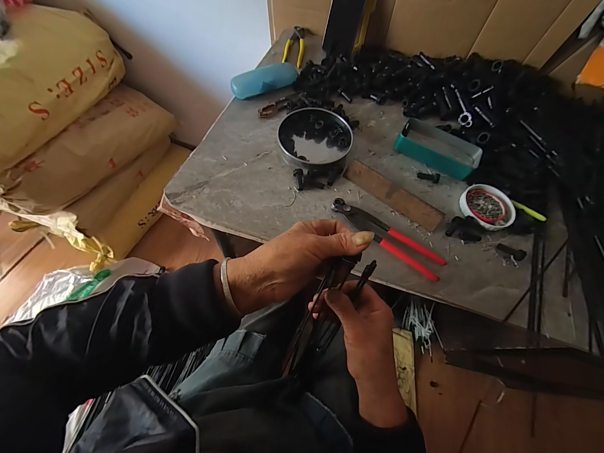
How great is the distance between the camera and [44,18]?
811 mm

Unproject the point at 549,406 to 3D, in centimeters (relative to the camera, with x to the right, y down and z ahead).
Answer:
(105.8, 76.9, 108.4)

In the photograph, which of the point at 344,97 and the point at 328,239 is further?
the point at 344,97

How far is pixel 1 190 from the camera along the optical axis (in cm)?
74.0

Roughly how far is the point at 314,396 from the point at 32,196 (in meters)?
1.012

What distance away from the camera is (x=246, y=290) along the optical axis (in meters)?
0.232

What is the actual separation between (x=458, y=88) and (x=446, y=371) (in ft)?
3.531

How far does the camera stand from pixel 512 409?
39.86 inches

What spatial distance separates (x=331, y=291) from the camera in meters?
0.296

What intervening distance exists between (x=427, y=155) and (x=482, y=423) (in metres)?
1.165

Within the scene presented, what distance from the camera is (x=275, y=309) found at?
0.561 meters

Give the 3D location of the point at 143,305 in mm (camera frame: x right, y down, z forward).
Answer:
(-135, 67, 215)

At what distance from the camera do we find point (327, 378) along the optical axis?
0.496 metres

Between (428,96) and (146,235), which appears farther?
(146,235)

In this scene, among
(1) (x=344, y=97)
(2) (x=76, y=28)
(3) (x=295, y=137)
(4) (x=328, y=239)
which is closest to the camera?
(4) (x=328, y=239)

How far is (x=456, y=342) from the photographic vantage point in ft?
3.092

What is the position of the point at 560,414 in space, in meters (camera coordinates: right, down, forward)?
(1.144, 0.836, 1.124)

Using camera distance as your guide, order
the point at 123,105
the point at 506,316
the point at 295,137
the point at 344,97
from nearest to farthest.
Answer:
the point at 506,316 < the point at 295,137 < the point at 344,97 < the point at 123,105

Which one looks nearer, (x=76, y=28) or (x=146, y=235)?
(x=76, y=28)

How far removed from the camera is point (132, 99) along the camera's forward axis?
1.036 m

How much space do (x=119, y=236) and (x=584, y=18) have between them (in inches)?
60.55

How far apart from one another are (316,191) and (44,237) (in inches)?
56.32

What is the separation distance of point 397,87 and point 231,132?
0.398 meters
